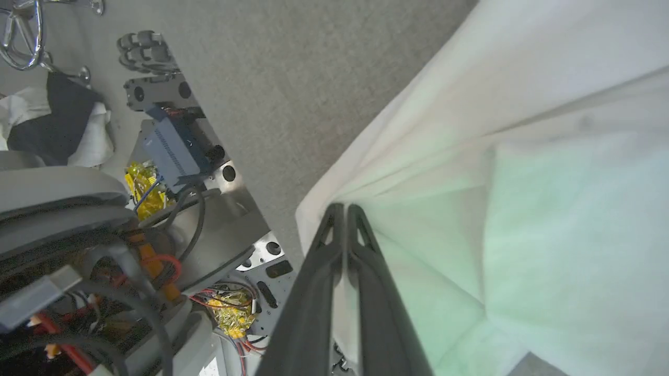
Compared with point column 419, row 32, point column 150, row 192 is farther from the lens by 36 cm.
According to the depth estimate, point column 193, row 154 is 41 cm from the camera.
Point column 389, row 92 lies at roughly 14 cm from the camera.
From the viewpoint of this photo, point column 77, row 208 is 19 cm away.
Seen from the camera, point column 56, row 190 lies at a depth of 18 cm.
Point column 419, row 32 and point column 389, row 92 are 3 cm apart.
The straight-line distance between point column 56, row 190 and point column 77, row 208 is 2 cm.
